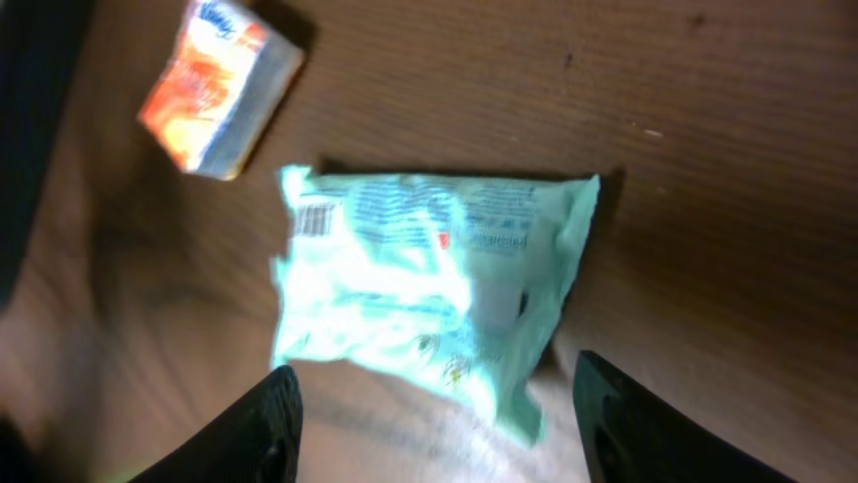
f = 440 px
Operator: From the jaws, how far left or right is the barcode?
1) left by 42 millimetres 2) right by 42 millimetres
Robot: 1)
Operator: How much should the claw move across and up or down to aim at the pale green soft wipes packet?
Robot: left by 0 millimetres, then up by 2 millimetres
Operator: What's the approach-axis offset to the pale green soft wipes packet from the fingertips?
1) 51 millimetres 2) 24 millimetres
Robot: 1)
